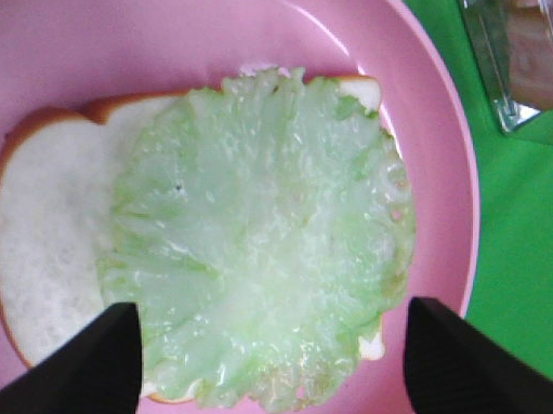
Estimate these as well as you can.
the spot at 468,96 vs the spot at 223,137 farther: The spot at 468,96
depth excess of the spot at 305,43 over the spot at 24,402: 11 cm
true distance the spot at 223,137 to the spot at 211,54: 3 cm
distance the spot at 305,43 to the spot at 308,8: 1 cm
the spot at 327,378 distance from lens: 20 cm
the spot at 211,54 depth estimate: 18 cm
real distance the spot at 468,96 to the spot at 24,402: 22 cm
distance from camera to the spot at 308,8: 18 cm
